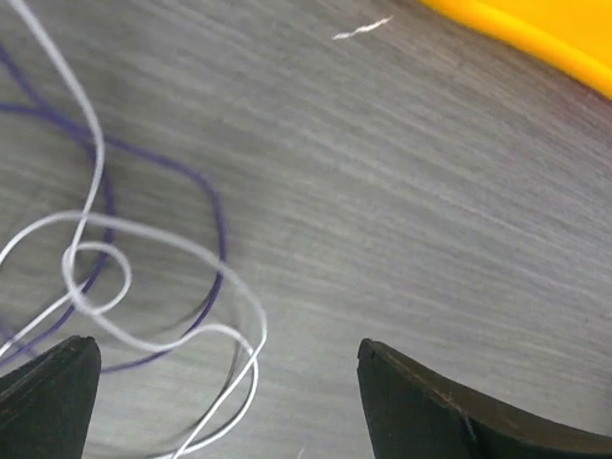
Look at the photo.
Q: Can you see if the yellow bin seen at x=581, y=30 is left of the fingertips? Answer yes or no.
A: No.
Q: Quick check: fingertips to the yellow bin seen at x=581, y=30, along the approach axis, how far? Roughly is fine.
A: 9 cm forward.
